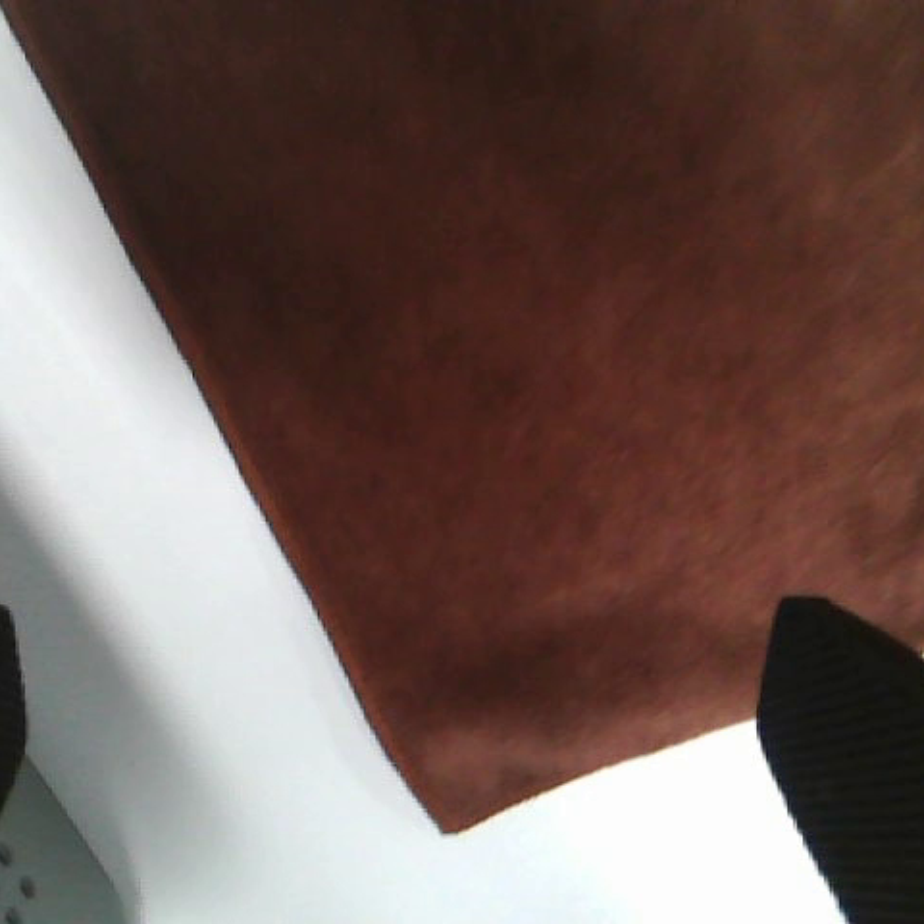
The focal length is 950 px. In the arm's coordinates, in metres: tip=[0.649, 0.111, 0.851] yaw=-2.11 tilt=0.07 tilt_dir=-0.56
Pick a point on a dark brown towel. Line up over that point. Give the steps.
Dark brown towel: at (591, 316)
Where the gripper would land: (384, 398)
Gap right in the picture ≈ 0.051 m
Gap up in the picture ≈ 0.022 m
Picture right, in the arm's axes = (cos(yaw), sin(yaw)) = (cos(-2.11), sin(-2.11)) = (-0.513, -0.858)
Picture up, in the arm's axes = (-sin(yaw), cos(yaw)) = (0.858, -0.513)
Move = gap right × picture right + gap up × picture up = 0.051 × (-0.513, -0.858) + 0.022 × (0.858, -0.513) = (-0.007, -0.055) m
New position = tip + move = (0.649, 0.111) + (-0.007, -0.055) = (0.642, 0.056) m
Distance to move = √((-0.007)² + (-0.055)²) = 0.055 m
Lined up already (within 0.02 m)? 0.055 ≥ 0.02, so no
